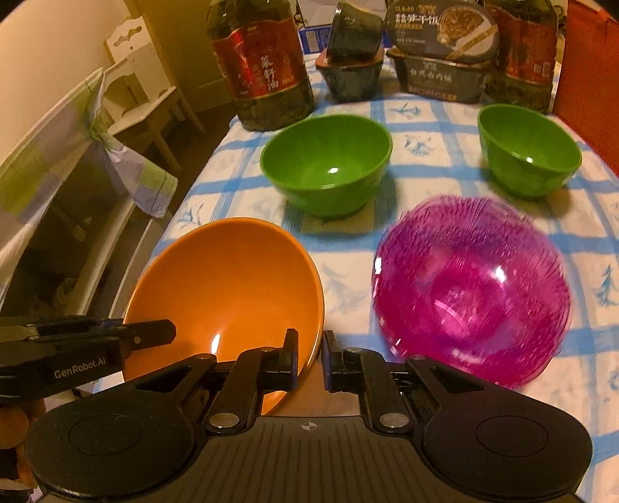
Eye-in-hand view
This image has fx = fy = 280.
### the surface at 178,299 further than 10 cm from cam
Yes

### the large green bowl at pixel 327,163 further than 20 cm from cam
Yes

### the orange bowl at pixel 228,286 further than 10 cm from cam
Yes

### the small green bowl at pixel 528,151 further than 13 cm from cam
Yes

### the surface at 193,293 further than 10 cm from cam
Yes

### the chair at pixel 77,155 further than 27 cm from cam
Yes

